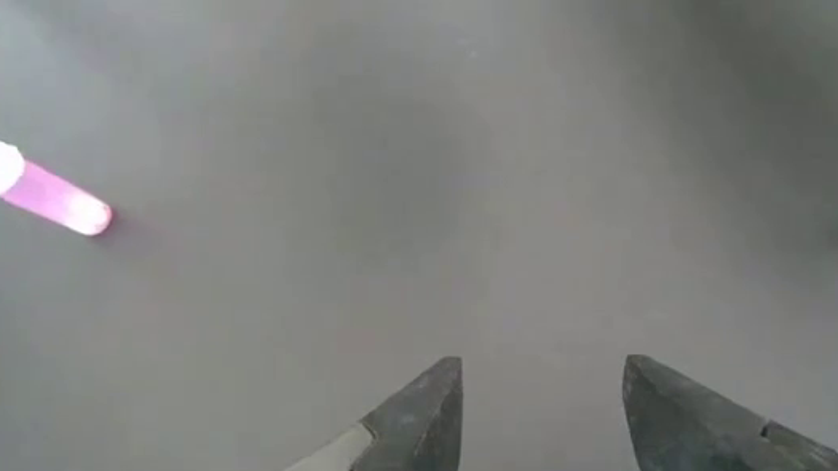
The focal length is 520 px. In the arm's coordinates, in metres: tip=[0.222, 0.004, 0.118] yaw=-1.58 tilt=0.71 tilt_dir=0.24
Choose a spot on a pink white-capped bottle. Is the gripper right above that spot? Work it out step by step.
Pink white-capped bottle: pixel (16, 181)
Spot straight below the gripper: (575, 420)
Error right in the image: about -0.270 m
Error up in the image: about 0.114 m
Image right, in the arm's axes = (cos(yaw), sin(yaw)) = (cos(-1.58), sin(-1.58)) = (-0.009, -1.000)
Image up, in the arm's axes = (-sin(yaw), cos(yaw)) = (1.000, -0.009)
Move = error right * image right + error up * image up = -0.270 * (-0.009, -1.000) + 0.114 * (1.000, -0.009) = (0.116, 0.269) m
Target = tip + move = (0.222, 0.004) + (0.116, 0.269) = (0.338, 0.273) m
Length of the move = sqrt(0.116^2 + 0.269^2) = 0.293 m
Lined up (within 0.02 m)? 0.293 >= 0.02, so no
